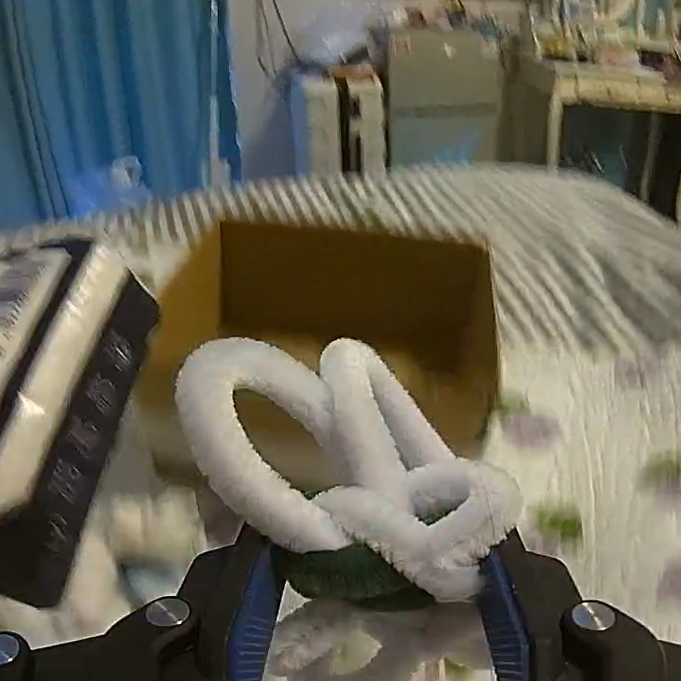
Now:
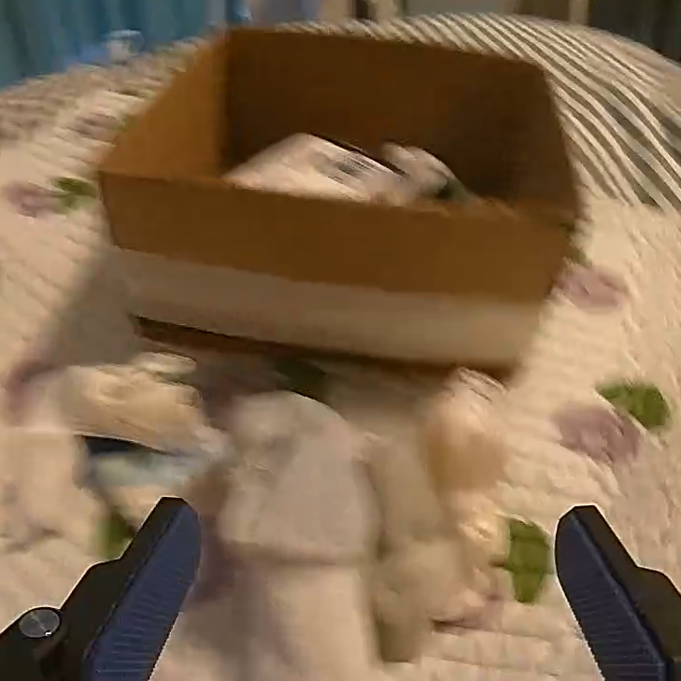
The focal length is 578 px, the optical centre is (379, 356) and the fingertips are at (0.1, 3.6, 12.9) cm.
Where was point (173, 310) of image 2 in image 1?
[182, 456]
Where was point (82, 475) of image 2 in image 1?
[118, 585]
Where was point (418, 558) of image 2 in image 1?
[369, 650]
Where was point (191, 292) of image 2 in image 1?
[196, 442]
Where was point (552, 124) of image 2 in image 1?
[489, 299]
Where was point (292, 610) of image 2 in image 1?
out of view
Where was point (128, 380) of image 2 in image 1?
[149, 512]
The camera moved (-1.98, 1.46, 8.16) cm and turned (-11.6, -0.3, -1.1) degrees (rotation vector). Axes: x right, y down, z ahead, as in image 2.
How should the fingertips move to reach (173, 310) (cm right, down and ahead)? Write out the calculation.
Match in image 1: (182, 456)
Lens distortion: too large to triangulate
Estimated depth ~ 27.6 cm
Right of the camera ~ -10.3 cm
Down from the camera ~ -2.3 cm
From the fingertips = (right, down, depth) - fingertips = (-10.3, -2.3, 27.6) - (0.1, 3.6, 12.9) = (-10.4, -5.9, 14.7) cm
If I closed now, would that point be between the fingertips? no
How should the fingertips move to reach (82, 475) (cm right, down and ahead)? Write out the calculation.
Match in image 1: (118, 585)
Lens distortion: too large to triangulate
Estimated depth ~ 23.8 cm
Right of the camera ~ -13.7 cm
Down from the camera ~ 5.5 cm
From the fingertips = (right, down, depth) - fingertips = (-13.7, 5.5, 23.8) - (0.1, 3.6, 12.9) = (-13.8, 1.9, 10.9) cm
If I closed now, would that point be between the fingertips? no
